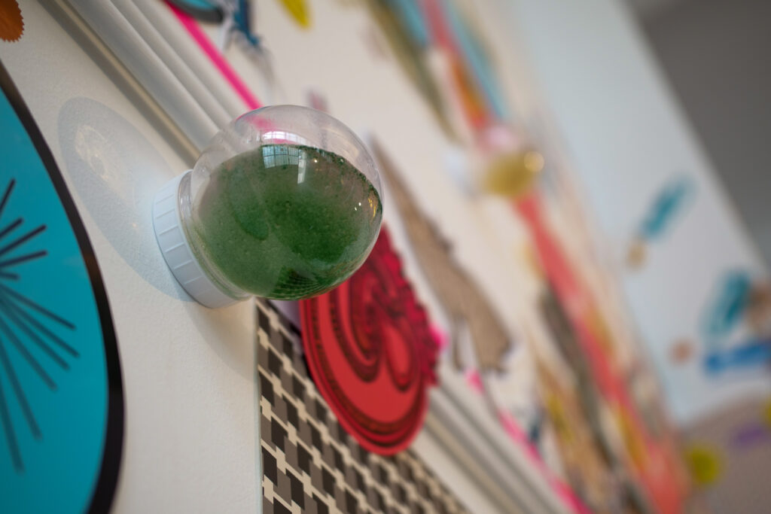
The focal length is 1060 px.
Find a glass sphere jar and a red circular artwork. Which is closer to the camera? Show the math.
Glass sphere jar: pixel (277, 207), depth: about 46.0 cm
Red circular artwork: pixel (373, 353), depth: about 61.0 cm
Compare the depths: 46.0 < 61.0
Closer: glass sphere jar
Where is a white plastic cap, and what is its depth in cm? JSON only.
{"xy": [182, 249], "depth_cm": 48.8}
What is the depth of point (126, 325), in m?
0.458
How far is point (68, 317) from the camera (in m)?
0.435
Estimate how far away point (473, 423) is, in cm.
68.4
